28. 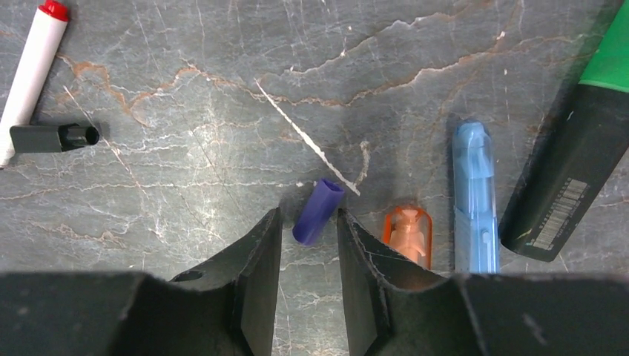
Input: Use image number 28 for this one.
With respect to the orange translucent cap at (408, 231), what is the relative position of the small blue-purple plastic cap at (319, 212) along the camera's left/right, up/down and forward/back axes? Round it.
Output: Left: 4 centimeters, up: 1 centimeter, forward: 0 centimeters
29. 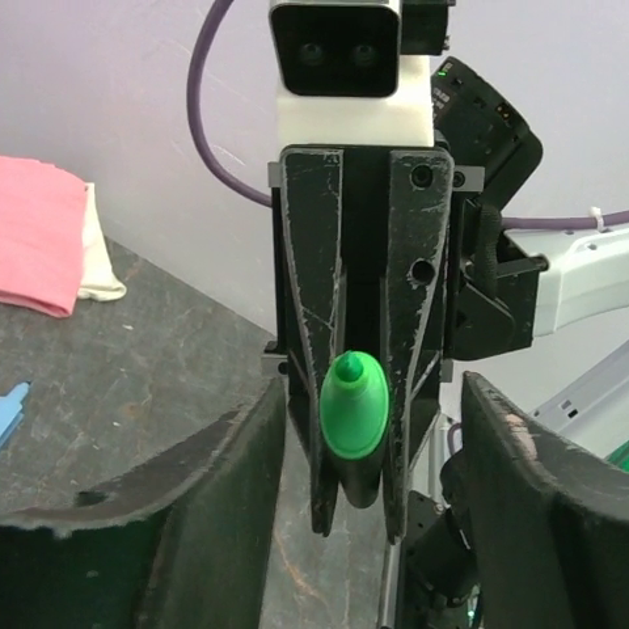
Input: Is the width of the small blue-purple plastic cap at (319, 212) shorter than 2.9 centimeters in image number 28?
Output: Yes
